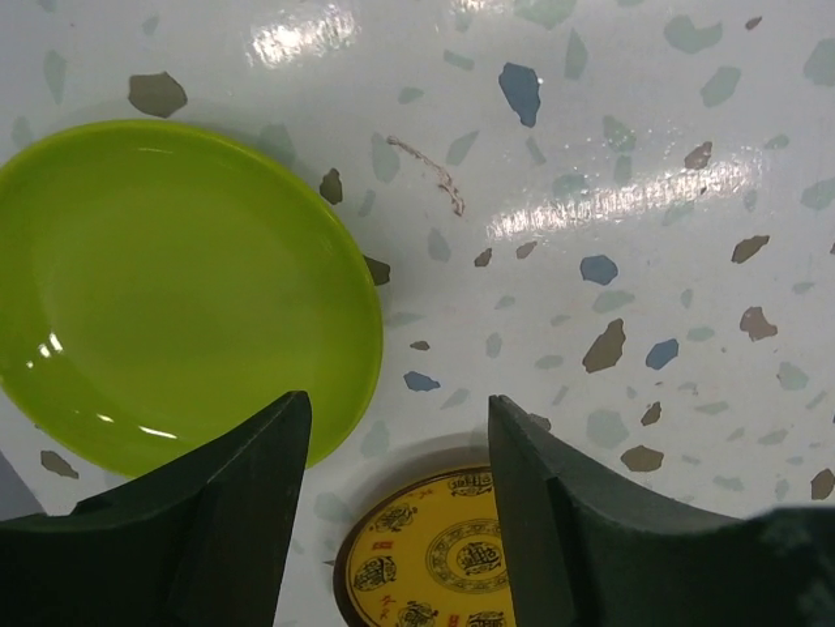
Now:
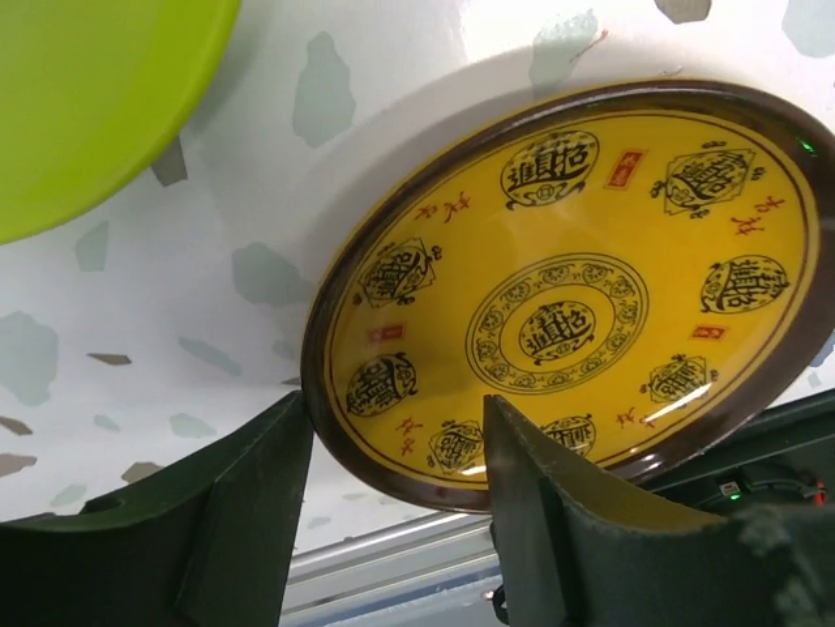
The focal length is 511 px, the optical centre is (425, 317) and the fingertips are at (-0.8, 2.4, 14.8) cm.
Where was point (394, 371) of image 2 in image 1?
[384, 566]
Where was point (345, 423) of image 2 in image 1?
[350, 593]
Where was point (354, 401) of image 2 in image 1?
[358, 581]
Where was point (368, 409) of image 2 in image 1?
[365, 586]
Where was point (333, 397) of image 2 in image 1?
[351, 578]
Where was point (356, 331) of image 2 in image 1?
[368, 541]
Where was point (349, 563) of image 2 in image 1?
out of view
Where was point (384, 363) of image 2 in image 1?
[379, 561]
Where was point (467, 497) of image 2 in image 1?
out of view
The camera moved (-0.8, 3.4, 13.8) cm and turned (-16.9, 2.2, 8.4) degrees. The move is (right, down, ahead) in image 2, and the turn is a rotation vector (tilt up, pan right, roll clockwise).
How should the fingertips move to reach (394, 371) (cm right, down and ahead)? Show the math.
Same point in image 1: (384, 566)
Lens distortion: small, but the point shifts too little to triangulate reliably
Estimated depth: about 14.6 cm
Right of the camera = (x - centre x) * depth / focal length = (394 - 425) * 14.6 / 511 = -0.9 cm
Down from the camera = (y - centre y) * depth / focal length = (371 - 317) * 14.6 / 511 = 1.5 cm
Offset = (right, down, depth) - fingertips = (-0.9, 1.5, 14.6) - (-0.8, 2.4, 14.8) = (-0.1, -0.9, -0.2) cm
Between the fingers? maybe
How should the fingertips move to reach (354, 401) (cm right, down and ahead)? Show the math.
Same point in image 1: (358, 581)
Lens distortion: small, but the point shifts too little to triangulate reliably
Estimated depth: about 14.6 cm
Right of the camera = (x - centre x) * depth / focal length = (354 - 425) * 14.6 / 511 = -2.0 cm
Down from the camera = (y - centre y) * depth / focal length = (401 - 317) * 14.6 / 511 = 2.4 cm
Offset = (right, down, depth) - fingertips = (-2.0, 2.4, 14.6) - (-0.8, 2.4, 14.8) = (-1.2, 0.0, -0.2) cm
Between the fingers? yes
